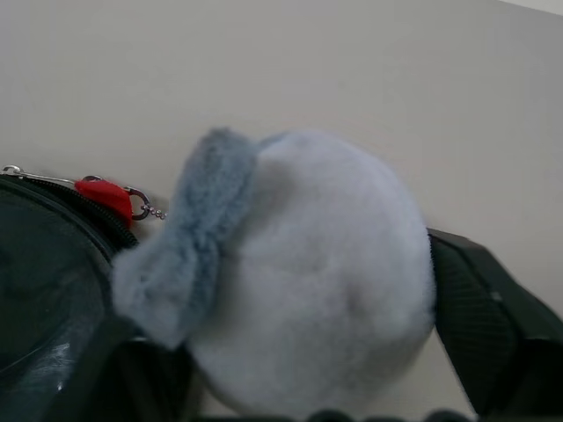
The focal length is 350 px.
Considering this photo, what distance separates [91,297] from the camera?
4.41 inches

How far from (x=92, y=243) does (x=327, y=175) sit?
9.0 centimetres

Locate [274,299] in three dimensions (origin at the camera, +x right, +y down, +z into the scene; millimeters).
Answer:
(0, 17, 68)

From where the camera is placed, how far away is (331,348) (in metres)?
0.068

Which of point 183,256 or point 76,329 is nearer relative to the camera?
point 183,256

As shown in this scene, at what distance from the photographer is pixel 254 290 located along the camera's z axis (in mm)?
68

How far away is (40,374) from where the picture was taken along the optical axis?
0.366 feet

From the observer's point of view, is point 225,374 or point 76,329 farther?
point 76,329

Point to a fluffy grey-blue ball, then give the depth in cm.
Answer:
(299,280), 6.8 cm

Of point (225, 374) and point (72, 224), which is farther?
point (72, 224)

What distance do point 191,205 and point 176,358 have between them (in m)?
0.029

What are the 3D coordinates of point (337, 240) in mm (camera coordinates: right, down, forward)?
(12, 6, 70)

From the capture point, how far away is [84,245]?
0.120 meters

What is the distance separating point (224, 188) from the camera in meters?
0.065

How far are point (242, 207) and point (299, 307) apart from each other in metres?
0.022

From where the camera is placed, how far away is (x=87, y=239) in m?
0.120

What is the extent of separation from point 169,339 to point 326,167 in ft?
0.149

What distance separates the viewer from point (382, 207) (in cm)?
7.4
